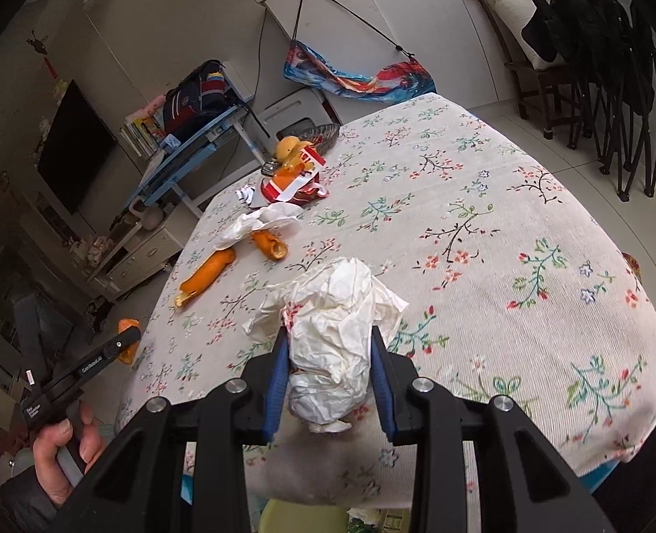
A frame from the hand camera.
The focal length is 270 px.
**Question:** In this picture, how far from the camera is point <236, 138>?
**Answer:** 1.373 meters.

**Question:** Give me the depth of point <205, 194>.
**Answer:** 1.478 meters.

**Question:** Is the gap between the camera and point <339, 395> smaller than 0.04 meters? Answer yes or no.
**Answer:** No.

